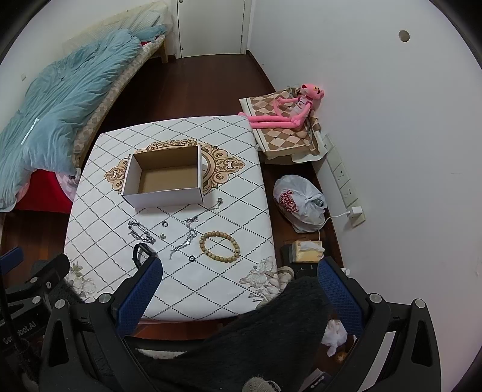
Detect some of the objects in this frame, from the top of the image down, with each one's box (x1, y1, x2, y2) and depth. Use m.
- pink panther plush toy: [239, 84, 324, 129]; 0.756 m
- brown checkered cushion: [248, 90, 321, 158]; 0.838 m
- white cardboard box: [121, 145, 203, 209]; 0.453 m
- white plastic bag: [273, 175, 326, 233]; 0.745 m
- silver charm bracelet: [169, 198, 223, 260]; 0.394 m
- white charger: [347, 206, 363, 217]; 0.590 m

